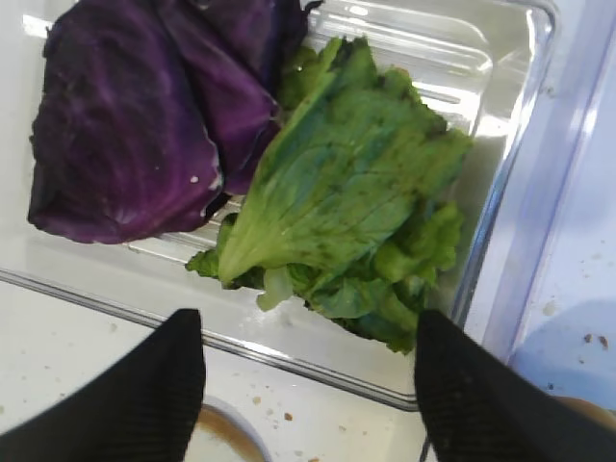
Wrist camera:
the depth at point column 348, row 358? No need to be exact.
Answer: approximately 21 centimetres
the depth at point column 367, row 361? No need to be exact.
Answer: approximately 21 centimetres
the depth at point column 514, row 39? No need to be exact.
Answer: approximately 18 centimetres
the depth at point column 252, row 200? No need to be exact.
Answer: approximately 17 centimetres
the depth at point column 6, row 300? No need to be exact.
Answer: approximately 24 centimetres
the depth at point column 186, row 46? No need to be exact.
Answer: approximately 17 centimetres
